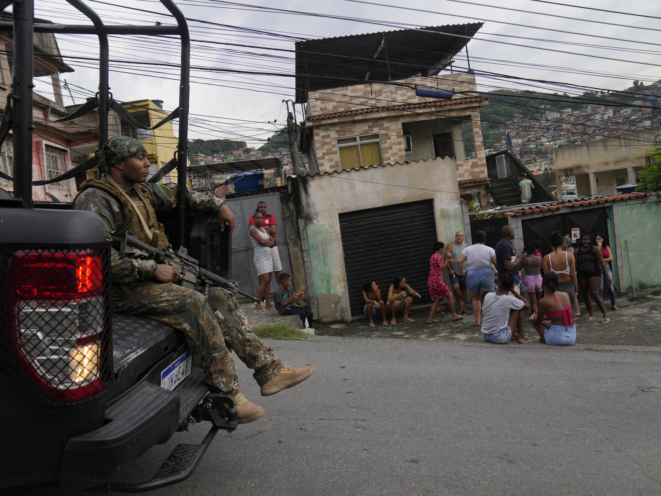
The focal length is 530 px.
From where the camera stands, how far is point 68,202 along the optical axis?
141 inches

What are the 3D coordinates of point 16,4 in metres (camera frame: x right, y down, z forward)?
(-1.19, -0.92, 2.02)

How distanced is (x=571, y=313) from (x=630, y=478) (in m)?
5.29

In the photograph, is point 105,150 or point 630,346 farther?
point 630,346

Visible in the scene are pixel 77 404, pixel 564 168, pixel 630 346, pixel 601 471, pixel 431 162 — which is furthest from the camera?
pixel 564 168

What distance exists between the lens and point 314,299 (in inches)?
450

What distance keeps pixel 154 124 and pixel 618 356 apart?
21.1 feet

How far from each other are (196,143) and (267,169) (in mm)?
4086

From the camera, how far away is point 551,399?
4750mm

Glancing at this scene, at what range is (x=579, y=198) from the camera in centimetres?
1428

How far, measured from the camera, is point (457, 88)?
75.5ft

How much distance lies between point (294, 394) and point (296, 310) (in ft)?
17.2

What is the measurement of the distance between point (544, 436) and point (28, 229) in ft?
11.7

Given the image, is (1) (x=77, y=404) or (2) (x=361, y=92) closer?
(1) (x=77, y=404)

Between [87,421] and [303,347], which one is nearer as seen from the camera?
[87,421]

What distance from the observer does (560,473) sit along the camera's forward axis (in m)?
3.21

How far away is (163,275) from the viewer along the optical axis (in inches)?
117

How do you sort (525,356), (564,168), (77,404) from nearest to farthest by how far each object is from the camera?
(77,404) < (525,356) < (564,168)

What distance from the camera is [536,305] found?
10373 mm

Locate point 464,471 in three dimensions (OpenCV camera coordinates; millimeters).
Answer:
(822, 1372, 3216)

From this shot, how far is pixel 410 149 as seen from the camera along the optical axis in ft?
78.9

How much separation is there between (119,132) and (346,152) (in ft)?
57.5

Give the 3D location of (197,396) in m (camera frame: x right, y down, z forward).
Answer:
(-0.72, 0.81, 2.87)
